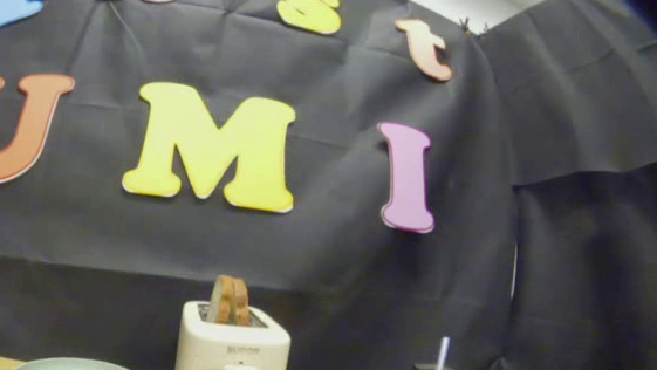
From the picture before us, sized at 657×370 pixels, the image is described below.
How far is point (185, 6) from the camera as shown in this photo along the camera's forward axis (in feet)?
2.73

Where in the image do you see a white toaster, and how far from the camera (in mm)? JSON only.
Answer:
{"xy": [231, 353], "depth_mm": 343}

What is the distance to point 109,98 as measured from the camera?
671 mm

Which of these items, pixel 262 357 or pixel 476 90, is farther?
pixel 476 90

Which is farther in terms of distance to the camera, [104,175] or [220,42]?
[220,42]

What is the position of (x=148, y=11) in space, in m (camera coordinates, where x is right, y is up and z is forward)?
(-0.376, 0.537, 0.783)

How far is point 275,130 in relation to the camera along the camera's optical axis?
0.81 m

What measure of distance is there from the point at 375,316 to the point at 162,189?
1.796 feet

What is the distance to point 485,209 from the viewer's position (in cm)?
102.4

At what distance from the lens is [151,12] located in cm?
78.6

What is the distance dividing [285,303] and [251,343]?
1.174 ft

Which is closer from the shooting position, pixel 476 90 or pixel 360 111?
pixel 360 111

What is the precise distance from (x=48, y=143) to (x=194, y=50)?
16.05 inches

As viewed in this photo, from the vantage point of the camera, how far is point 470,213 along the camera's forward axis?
0.99 m

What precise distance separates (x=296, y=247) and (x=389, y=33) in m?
0.85

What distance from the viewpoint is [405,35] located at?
44.95 inches

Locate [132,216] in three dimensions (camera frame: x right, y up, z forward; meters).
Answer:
(-0.353, -0.056, 0.622)

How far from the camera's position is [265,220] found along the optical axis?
2.415 ft
